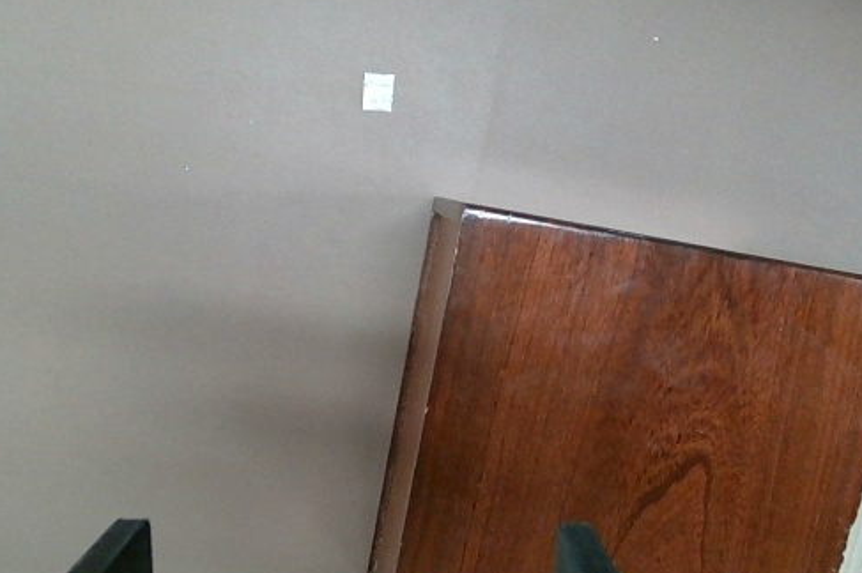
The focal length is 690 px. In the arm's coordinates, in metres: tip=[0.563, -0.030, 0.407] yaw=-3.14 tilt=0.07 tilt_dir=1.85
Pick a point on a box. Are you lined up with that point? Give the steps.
Box: at (639, 469)
Where the gripper would land: (374, 278)
Error right in the image ≈ 0.149 m
Error up in the image ≈ -0.079 m
Image right, in the arm's axes = (cos(yaw), sin(yaw)) = (cos(-3.14), sin(-3.14)) = (-1.000, -0.002)
Image up, in the arm's axes = (-sin(yaw), cos(yaw)) = (0.002, -1.000)
Move = error right × image right + error up × image up = 0.149 × (-1.000, -0.002) + (-0.079) × (0.002, -1.000) = (-0.149, 0.079) m
New position = tip + move = (0.563, -0.030) + (-0.149, 0.079) = (0.414, 0.049) m
Length of the move = √((-0.149)² + 0.079²) = 0.169 m
Lined up (within 0.02 m)? 0.169 ≥ 0.02, so no
